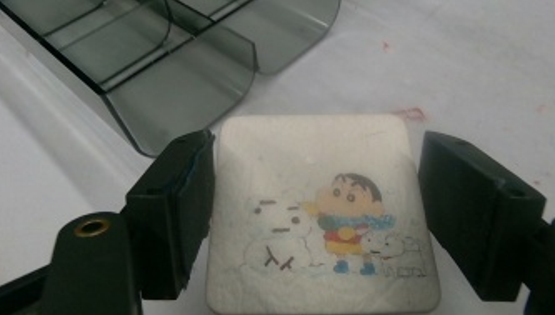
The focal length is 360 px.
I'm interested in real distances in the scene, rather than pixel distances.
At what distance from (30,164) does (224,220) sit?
0.110 metres

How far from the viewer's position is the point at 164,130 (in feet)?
0.508

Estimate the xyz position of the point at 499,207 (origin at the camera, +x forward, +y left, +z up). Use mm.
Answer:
(65, -41, -9)

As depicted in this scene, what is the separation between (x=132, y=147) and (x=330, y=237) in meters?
0.103

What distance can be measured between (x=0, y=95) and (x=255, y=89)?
0.403 feet

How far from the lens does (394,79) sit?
0.166 meters

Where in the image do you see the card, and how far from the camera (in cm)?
[319, 220], 8.4 cm

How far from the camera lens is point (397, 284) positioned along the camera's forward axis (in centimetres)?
7.7

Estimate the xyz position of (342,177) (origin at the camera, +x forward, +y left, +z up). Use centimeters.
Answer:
(8.9, -1.6, -0.5)

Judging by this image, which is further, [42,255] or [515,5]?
[515,5]

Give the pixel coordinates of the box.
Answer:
[184,39]

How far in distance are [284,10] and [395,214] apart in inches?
4.29

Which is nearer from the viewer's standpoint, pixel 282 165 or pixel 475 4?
pixel 282 165

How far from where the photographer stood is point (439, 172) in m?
0.084

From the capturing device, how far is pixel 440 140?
0.281ft

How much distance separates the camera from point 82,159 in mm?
150

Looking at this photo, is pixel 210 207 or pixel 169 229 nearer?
pixel 169 229

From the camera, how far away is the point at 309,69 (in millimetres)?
172

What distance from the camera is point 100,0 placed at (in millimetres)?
215
